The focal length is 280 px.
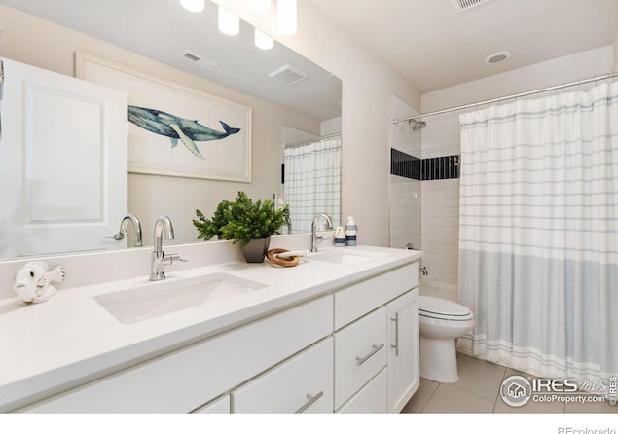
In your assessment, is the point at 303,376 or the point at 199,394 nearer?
the point at 199,394

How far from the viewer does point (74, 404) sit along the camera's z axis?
0.45m

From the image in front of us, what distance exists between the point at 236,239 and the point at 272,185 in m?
0.43

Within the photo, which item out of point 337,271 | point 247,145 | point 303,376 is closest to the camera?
point 303,376

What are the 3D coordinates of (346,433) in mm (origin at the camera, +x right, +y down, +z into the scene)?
(81, 460, 601)

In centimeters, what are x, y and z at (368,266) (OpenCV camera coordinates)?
(24, 20, 114)

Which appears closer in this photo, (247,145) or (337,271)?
(337,271)

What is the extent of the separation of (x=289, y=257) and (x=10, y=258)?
2.86 ft

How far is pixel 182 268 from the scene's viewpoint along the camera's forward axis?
3.58ft

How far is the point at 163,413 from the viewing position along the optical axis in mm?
554

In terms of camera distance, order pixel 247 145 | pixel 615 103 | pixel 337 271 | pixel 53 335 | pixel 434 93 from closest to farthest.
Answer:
pixel 53 335 → pixel 337 271 → pixel 247 145 → pixel 615 103 → pixel 434 93

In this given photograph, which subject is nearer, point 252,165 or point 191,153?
point 191,153

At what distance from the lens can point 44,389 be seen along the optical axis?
1.37 ft

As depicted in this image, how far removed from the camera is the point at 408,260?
1.41 meters

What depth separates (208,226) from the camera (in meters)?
1.16

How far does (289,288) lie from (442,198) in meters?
2.39

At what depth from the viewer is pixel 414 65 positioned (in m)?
2.38

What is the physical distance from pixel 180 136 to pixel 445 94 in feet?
8.71

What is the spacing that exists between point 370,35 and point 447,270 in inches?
83.6

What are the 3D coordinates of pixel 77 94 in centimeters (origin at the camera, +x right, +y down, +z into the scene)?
(-73, -38, 88)

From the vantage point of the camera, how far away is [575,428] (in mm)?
671

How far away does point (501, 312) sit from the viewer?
198cm

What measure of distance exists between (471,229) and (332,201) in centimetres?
111
